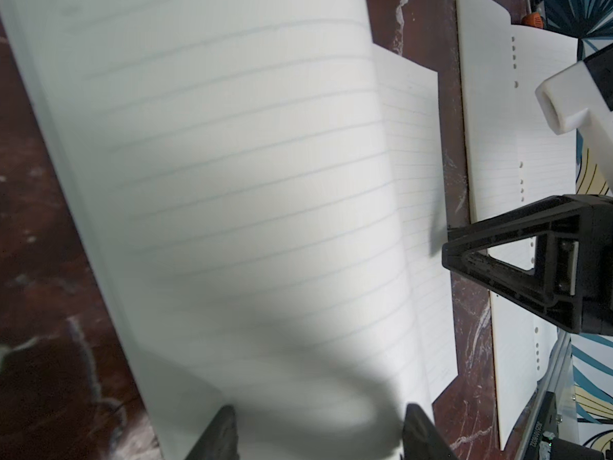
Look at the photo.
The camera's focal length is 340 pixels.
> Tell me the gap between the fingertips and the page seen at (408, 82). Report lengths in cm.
19.3 cm
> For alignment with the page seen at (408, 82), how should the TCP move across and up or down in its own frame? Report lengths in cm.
5.7 cm to the right; 6.4 cm up
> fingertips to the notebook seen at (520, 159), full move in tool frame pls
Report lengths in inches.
9.4 in to the right; 1.3 in down; 13.0 in forward
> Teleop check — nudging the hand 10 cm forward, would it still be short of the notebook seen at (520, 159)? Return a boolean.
True
